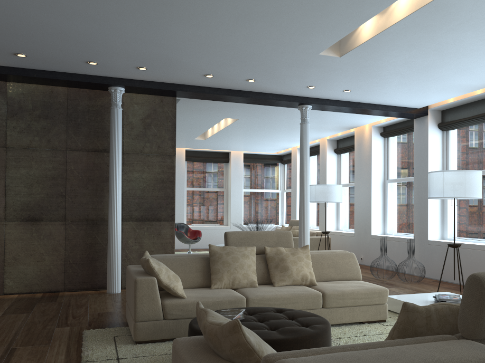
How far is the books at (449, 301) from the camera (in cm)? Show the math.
Opposite edges: (435, 301), (460, 301)
Actual span ≈ 27.6 cm
Span in the image = 460 − 435 = 25 px
Focal length ≈ 470 px
Depth = focal length × actual span / span in the image = 470 × 27.6 / 25 = 518.9 cm
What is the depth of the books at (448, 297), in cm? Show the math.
Opposite edges: (434, 297), (460, 297)
Actual span ≈ 28.7 cm
Span in the image = 460 − 434 = 26 px
Depth = focal length × actual span / span in the image = 470 × 28.7 / 26 = 518.8 cm
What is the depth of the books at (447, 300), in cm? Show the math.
Opposite edges: (433, 297), (460, 300)
Actual span ≈ 30.0 cm
Span in the image = √((460 − 433)² + (300 − 297)²) = 27 px
Depth = focal length × actual span / span in the image = 470 × 30.0 / 27 = 522.2 cm
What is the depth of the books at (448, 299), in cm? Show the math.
Opposite edges: (433, 297), (460, 298)
Actual span ≈ 29.7 cm
Span in the image = √((460 − 433)² + (298 − 297)²) = 27 px
Depth = focal length × actual span / span in the image = 470 × 29.7 / 27 = 517.0 cm
